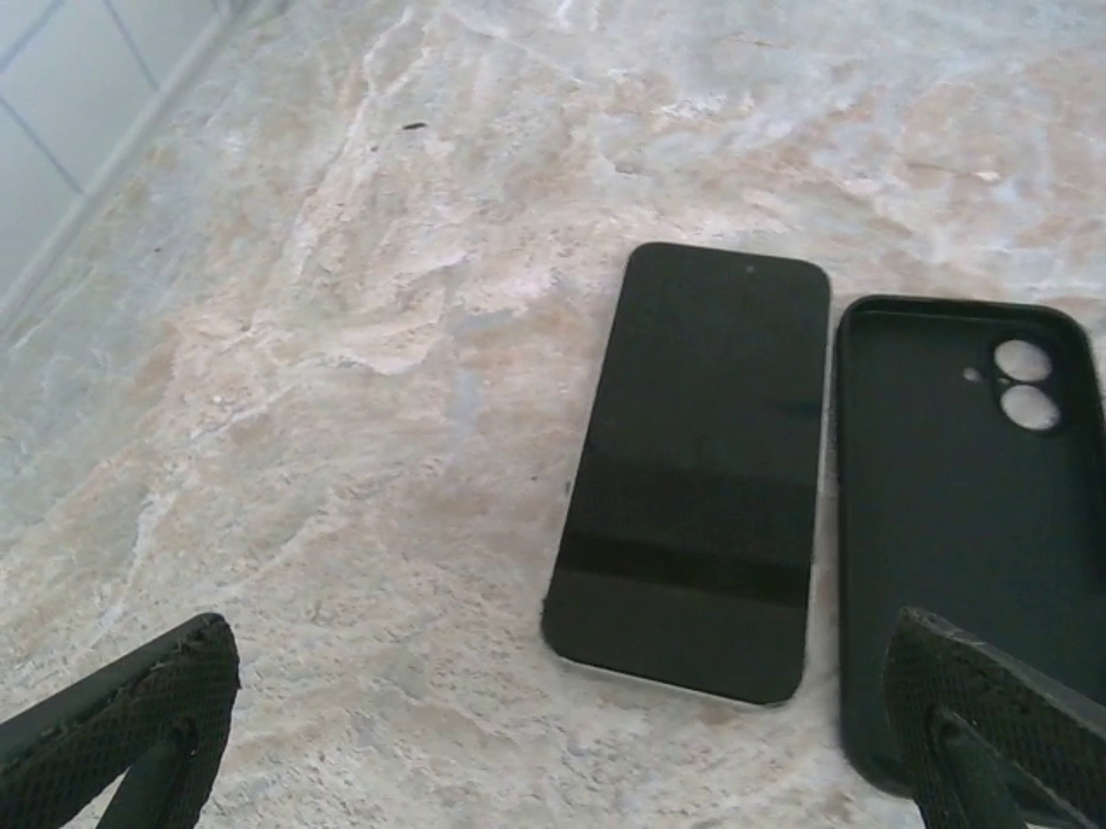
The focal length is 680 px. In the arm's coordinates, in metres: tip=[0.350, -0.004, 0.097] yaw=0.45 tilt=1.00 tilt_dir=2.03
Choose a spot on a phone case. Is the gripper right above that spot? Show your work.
Phone case: pixel (973, 517)
Where the gripper would land: (571, 722)
Offset right in the image ≈ 0.116 m
Offset up in the image ≈ 0.051 m
Image right, in the arm's axes = (cos(yaw), sin(yaw)) = (cos(0.45), sin(0.45)) = (0.900, 0.435)
Image up, in the arm's axes = (-sin(yaw), cos(yaw)) = (-0.435, 0.900)
Move = offset right · image right + offset up · image up = 0.116 · (0.900, 0.435) + 0.051 · (-0.435, 0.900) = (0.082, 0.096) m
New position = tip + move = (0.350, -0.004) + (0.082, 0.096) = (0.432, 0.092) m
Distance to move = √(0.082² + 0.096²) = 0.126 m
Lined up (within 0.02 m)? 0.126 ≥ 0.02, so no
